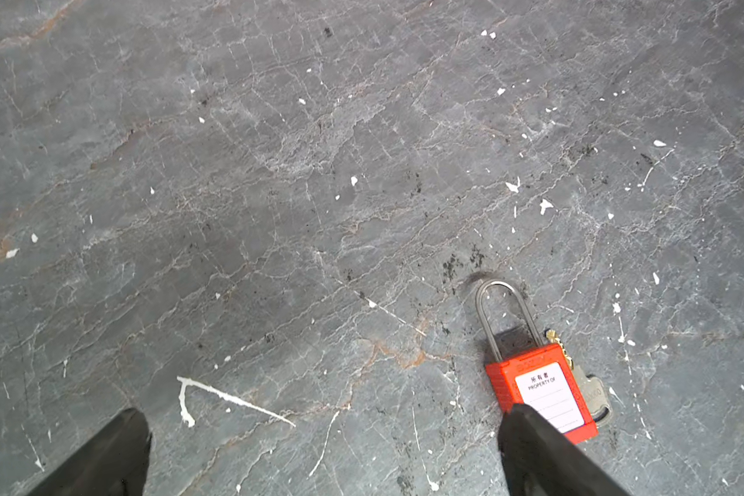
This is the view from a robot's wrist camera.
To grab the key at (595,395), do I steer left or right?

right

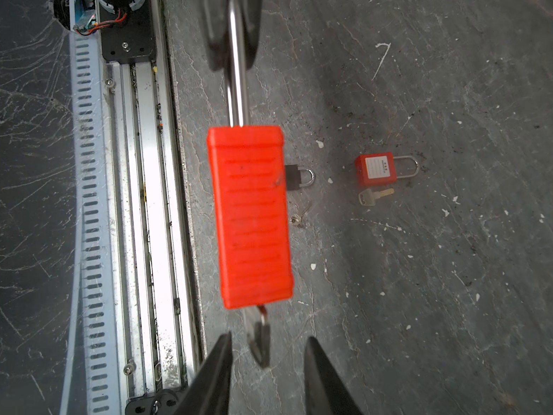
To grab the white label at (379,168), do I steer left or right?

right

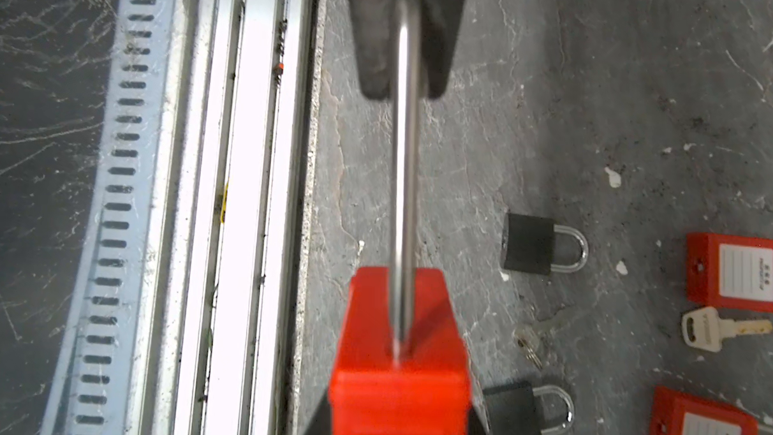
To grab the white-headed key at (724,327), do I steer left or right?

right

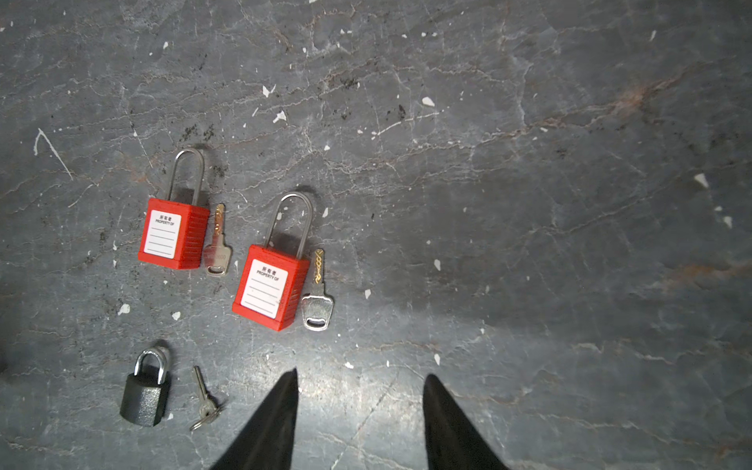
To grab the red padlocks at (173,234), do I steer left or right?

left

